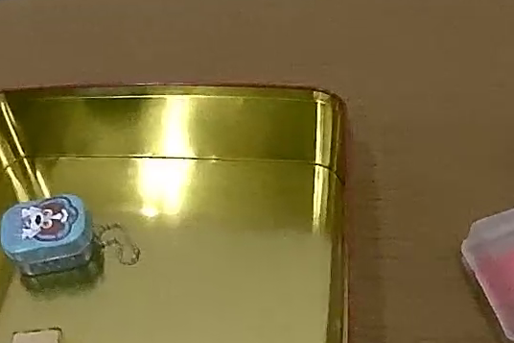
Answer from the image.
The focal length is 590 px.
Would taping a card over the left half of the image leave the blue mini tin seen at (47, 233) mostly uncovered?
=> no
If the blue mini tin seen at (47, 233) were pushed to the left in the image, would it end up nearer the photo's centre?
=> no
